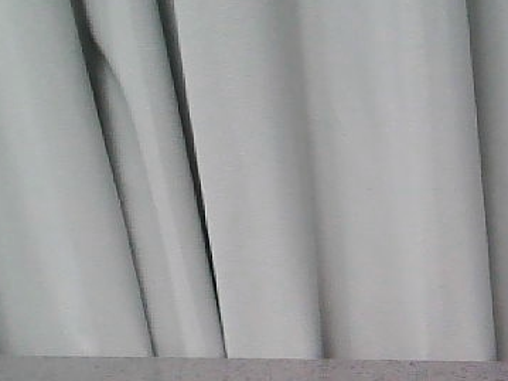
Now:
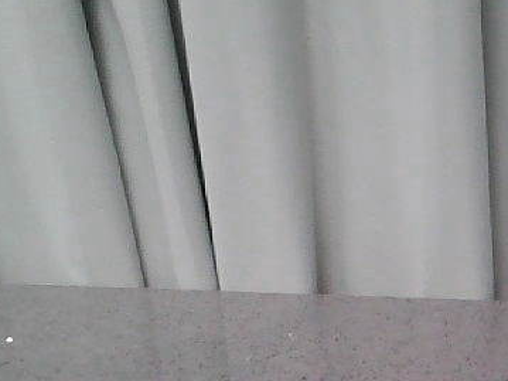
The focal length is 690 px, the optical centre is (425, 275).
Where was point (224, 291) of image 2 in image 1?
[231, 358]
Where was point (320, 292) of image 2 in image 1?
[325, 356]
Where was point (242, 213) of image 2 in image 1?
[248, 282]
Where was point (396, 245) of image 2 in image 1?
[399, 309]
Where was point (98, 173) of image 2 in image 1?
[108, 247]
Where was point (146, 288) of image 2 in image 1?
[155, 357]
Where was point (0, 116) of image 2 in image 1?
[13, 194]
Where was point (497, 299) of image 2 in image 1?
[499, 360]
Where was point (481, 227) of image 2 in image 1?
[481, 291]
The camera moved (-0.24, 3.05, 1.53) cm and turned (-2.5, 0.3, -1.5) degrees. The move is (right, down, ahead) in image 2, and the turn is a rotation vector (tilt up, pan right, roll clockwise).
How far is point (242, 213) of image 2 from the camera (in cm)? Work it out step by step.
Same point in image 1: (248, 282)
Lens distortion: small
With the camera's turn undone = (248, 282) rotated by (2.5, -0.3, 1.5) degrees = (244, 247)
Disparity in y = 247 − 213 = 34 px
Pixels from centre = 247 − 275 = -28 px
Depth = (focal length × move down − pixels from centre × move ahead) ÷ disparity = (690 × 3.05 − (-28) × 1.53) ÷ 34 = (2104.5 − (-42.84)) ÷ 34 = 2147.34 ÷ 34 = 63.2 cm
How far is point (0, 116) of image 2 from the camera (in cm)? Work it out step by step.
Same point in image 1: (13, 194)
Lens distortion: too large to triangulate
Depth by eye ≈ 65.8 cm
